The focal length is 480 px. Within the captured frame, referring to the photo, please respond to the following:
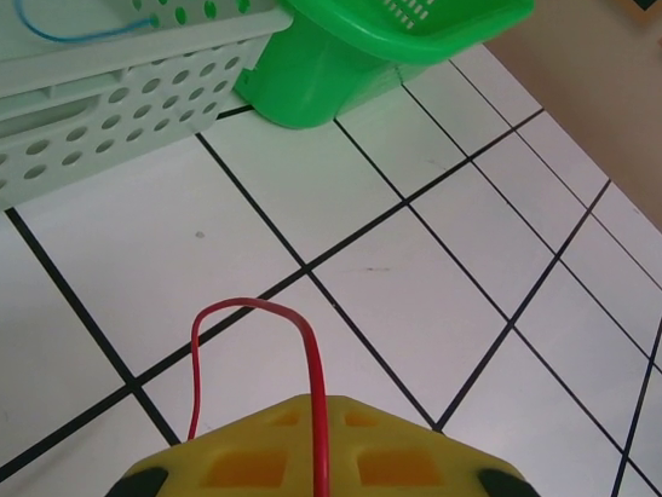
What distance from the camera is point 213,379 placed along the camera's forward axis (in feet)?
0.624

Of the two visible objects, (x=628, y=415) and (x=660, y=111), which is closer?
(x=628, y=415)

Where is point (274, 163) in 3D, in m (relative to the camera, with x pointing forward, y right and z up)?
(0.269, -0.032, 0.048)

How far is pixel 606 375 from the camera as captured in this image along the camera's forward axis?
12.63 inches

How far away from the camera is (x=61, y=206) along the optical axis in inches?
7.66

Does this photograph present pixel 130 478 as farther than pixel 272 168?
No

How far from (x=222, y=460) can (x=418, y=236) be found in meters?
0.242

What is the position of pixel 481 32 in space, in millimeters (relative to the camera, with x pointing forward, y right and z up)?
(262, 82, 119)

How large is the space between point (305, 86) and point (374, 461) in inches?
8.37

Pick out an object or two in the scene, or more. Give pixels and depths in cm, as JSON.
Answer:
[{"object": "tiles", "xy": [415, 301], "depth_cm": 26.9}]

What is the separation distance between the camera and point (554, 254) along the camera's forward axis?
14.52 inches

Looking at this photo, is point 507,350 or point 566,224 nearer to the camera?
point 507,350

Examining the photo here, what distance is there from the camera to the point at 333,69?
0.769 ft

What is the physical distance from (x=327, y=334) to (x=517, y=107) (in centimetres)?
36.1

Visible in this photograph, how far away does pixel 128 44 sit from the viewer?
146 mm

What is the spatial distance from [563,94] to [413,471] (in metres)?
0.573

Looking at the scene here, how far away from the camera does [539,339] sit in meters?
0.305

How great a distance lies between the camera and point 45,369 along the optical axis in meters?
0.162
